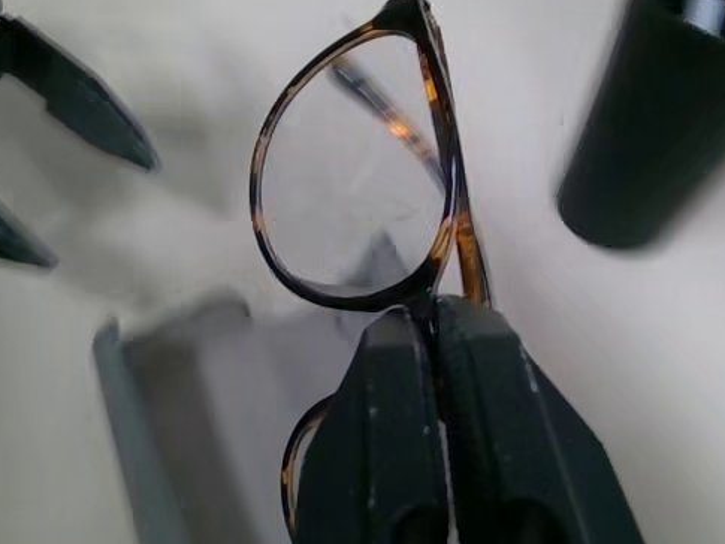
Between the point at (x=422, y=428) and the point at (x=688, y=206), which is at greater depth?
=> The point at (x=688, y=206)
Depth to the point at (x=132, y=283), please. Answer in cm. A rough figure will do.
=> 24 centimeters
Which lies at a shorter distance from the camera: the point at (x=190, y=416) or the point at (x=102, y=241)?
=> The point at (x=190, y=416)
